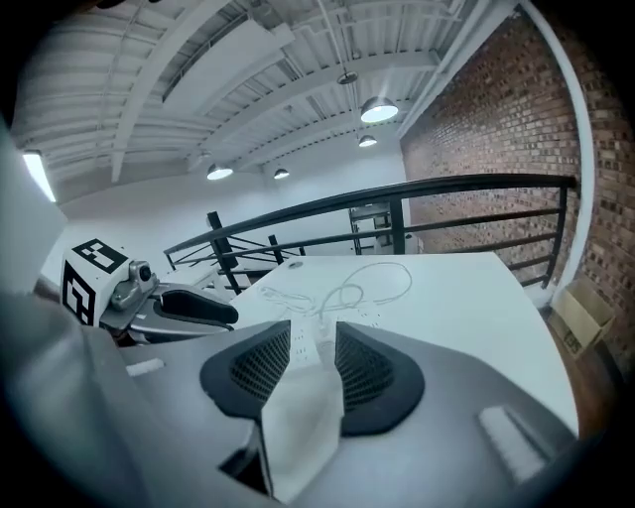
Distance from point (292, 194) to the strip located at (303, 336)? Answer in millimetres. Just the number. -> 6093
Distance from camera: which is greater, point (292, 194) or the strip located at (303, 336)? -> point (292, 194)
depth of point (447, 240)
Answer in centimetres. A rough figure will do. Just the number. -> 243
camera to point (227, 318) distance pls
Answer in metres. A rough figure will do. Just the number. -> 0.16
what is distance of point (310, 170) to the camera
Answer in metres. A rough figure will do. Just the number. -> 5.25
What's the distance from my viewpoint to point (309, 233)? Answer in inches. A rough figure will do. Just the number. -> 231
